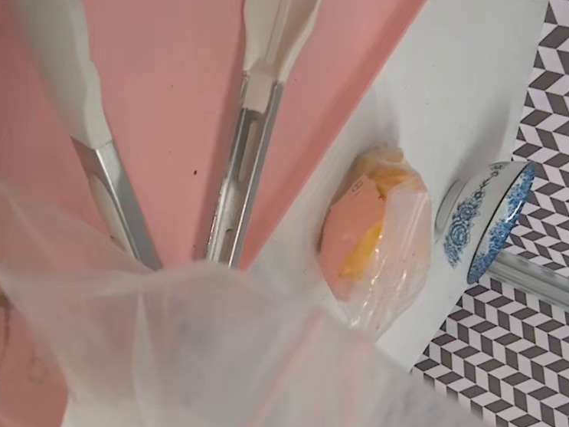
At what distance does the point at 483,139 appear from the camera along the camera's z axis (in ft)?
1.945

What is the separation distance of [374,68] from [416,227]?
0.104m

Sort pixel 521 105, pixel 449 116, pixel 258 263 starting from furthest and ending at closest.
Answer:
1. pixel 521 105
2. pixel 449 116
3. pixel 258 263

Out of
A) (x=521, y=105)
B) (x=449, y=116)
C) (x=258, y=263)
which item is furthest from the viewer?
(x=521, y=105)

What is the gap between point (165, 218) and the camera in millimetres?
256

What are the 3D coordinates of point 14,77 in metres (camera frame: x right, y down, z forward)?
(-0.088, -0.041, 0.167)

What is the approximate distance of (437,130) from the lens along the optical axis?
489mm

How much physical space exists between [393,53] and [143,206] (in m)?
0.201

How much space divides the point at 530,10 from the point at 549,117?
179mm

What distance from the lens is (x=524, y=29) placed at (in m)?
0.534

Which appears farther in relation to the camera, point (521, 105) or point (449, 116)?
point (521, 105)

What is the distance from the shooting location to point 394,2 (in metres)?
0.363

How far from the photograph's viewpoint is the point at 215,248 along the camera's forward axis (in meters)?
0.301

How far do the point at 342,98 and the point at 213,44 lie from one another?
12.2 cm

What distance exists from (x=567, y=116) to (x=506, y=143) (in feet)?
0.198

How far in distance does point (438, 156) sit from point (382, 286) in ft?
0.584

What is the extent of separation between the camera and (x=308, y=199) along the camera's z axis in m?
0.359

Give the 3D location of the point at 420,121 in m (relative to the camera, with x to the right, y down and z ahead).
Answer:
(0.100, -0.061, 0.456)

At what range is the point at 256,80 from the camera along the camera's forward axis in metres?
0.277

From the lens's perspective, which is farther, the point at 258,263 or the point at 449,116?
the point at 449,116

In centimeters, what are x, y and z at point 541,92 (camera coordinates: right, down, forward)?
(26.6, -11.1, 66.1)

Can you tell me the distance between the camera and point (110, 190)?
0.197 metres
